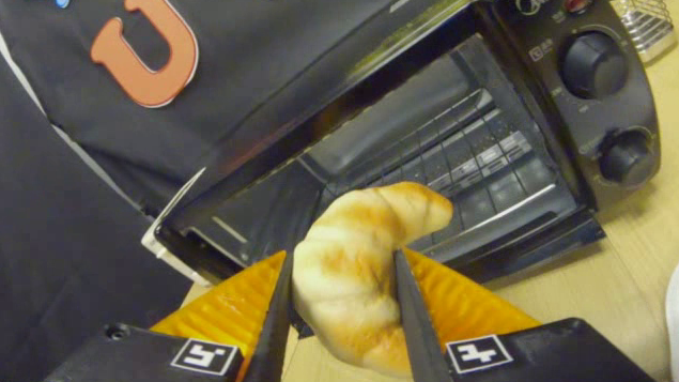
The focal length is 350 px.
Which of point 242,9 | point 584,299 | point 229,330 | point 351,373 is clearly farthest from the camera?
point 242,9

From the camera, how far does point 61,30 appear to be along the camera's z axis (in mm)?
622

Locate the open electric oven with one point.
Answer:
(444, 124)

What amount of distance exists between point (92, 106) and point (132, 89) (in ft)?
0.562

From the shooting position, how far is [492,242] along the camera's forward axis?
23.2 cm

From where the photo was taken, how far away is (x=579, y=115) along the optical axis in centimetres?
15.0

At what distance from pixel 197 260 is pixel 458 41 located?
0.877 feet

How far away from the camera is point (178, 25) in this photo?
23.46 inches

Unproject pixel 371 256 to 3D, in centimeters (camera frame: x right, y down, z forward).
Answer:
(1.2, 3.0, 13.5)

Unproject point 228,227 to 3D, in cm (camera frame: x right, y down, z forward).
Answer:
(-9.9, 4.0, 30.0)

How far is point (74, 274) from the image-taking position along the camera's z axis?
79.1cm

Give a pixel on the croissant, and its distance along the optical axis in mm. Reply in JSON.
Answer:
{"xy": [353, 269], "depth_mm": 127}

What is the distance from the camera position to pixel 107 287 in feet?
2.700

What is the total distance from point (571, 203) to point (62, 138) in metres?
1.118

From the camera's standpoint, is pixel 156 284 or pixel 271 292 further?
pixel 156 284

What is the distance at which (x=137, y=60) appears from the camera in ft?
2.136

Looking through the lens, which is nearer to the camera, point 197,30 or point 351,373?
point 351,373

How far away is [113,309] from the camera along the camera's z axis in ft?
2.820

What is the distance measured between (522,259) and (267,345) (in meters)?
0.204
